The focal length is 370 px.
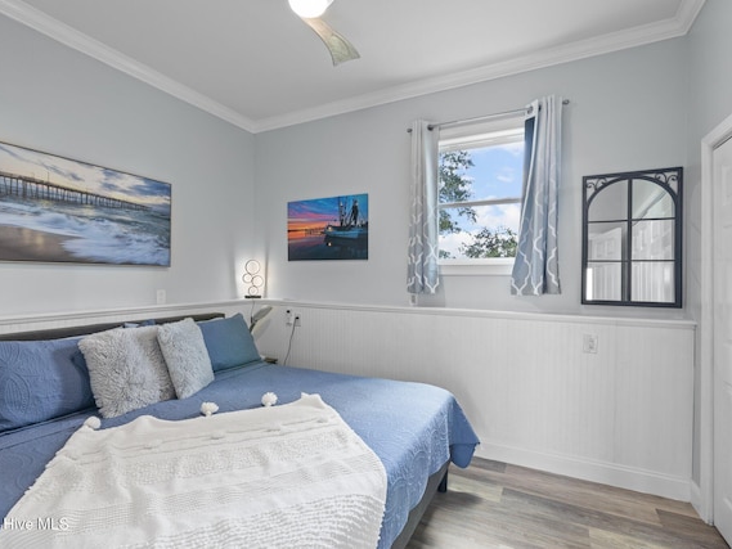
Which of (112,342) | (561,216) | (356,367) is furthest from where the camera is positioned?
(356,367)

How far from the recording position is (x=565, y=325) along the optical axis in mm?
2459

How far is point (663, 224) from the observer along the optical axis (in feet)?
7.56

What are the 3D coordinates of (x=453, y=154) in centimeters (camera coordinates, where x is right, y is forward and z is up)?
(70, 302, 96)

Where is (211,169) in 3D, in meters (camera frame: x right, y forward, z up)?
(-1.40, 3.39, 0.96)

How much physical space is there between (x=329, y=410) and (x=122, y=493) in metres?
0.90

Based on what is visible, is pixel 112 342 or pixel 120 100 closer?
pixel 112 342

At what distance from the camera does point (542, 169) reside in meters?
2.53

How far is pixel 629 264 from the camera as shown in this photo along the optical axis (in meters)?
2.38

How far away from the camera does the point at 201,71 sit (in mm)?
2846

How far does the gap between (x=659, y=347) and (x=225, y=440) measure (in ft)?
8.00

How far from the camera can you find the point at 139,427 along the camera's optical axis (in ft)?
5.45

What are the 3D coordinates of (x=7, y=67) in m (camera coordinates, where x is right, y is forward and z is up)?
(-2.03, 2.09, 1.17)

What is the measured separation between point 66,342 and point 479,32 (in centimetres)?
303

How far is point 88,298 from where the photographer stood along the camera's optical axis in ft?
8.11

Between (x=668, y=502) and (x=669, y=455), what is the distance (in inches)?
10.0

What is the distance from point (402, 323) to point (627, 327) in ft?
4.85

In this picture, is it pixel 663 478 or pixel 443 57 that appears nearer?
pixel 663 478

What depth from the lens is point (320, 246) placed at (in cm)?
350

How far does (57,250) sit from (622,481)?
3.77 metres

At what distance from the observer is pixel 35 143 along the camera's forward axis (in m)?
2.21

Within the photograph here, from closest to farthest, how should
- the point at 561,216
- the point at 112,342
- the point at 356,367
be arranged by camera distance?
the point at 112,342 → the point at 561,216 → the point at 356,367

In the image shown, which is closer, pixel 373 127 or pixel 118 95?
pixel 118 95
